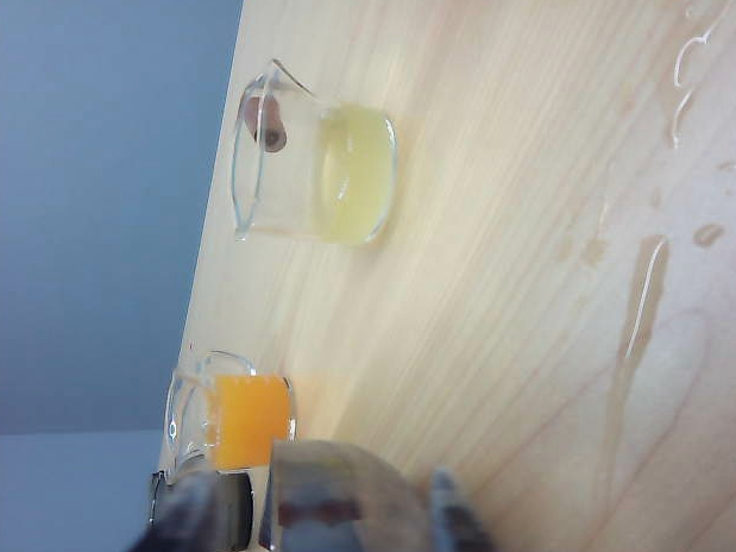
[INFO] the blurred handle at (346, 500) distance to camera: 13.3 centimetres.
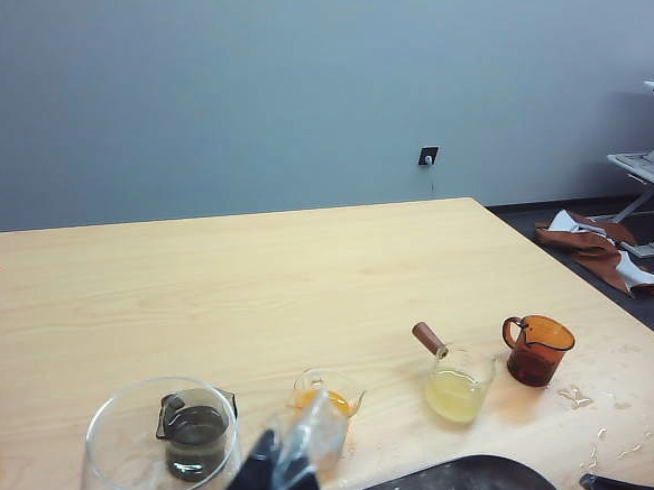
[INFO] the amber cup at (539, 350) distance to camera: 55.5 centimetres.
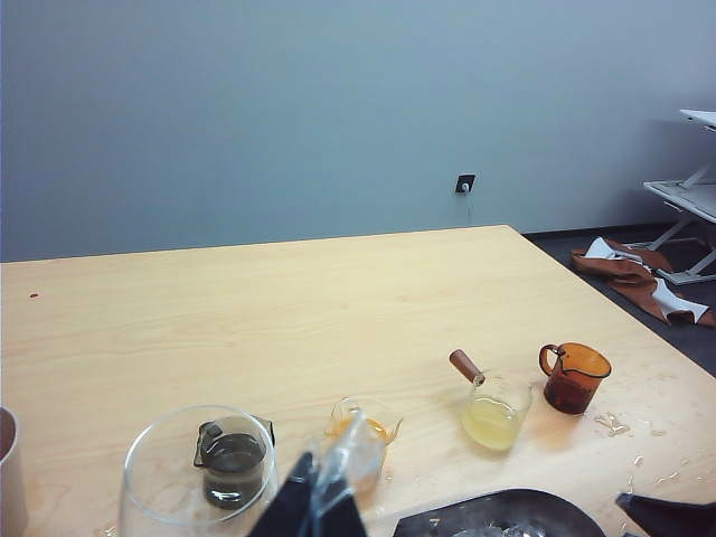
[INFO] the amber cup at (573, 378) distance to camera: 56.0 centimetres.
